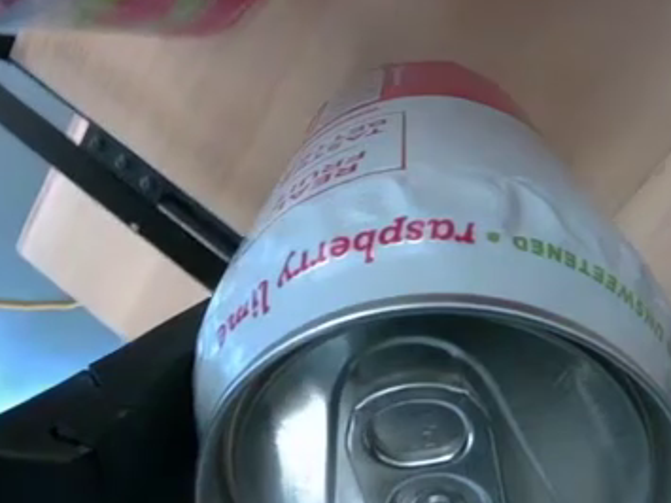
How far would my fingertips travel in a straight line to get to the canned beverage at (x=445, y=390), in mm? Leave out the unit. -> 37
